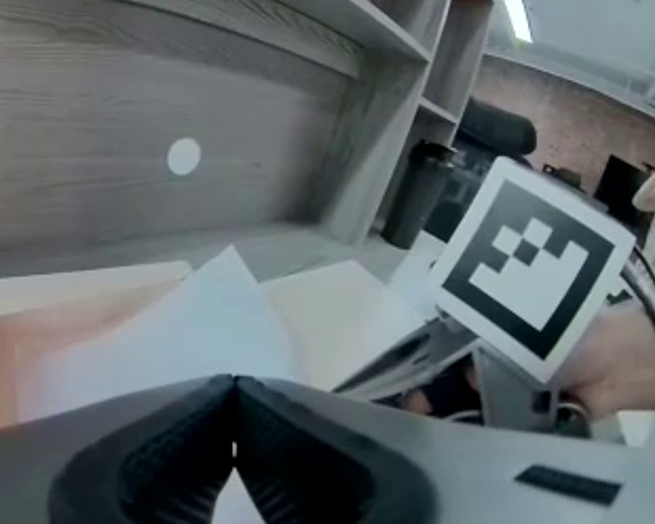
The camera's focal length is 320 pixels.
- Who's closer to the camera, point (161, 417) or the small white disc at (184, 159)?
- point (161, 417)
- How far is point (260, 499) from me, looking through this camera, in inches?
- 4 in or so.
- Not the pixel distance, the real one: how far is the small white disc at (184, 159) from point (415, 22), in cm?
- Estimated: 42 cm.
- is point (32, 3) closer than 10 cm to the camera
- no
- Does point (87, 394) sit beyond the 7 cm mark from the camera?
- yes
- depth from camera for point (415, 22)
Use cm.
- Approximately 44 cm.
